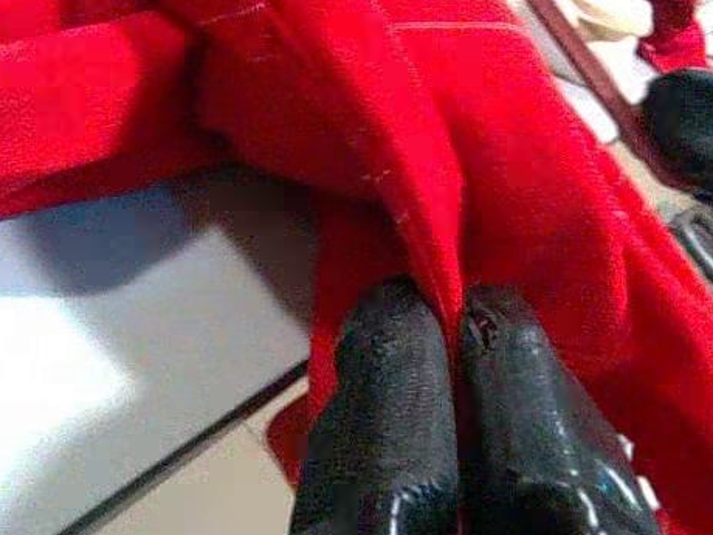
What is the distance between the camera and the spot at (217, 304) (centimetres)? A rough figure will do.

approximately 13 centimetres

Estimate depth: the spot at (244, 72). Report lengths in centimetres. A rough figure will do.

approximately 10 centimetres

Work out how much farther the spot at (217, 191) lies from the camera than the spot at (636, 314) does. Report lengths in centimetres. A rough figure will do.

approximately 4 centimetres

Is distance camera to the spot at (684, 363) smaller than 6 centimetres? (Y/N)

N

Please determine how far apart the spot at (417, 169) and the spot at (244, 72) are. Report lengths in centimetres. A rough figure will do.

approximately 4 centimetres

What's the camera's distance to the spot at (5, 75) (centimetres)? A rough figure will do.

approximately 10 centimetres

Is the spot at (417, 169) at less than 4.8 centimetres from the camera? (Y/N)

N

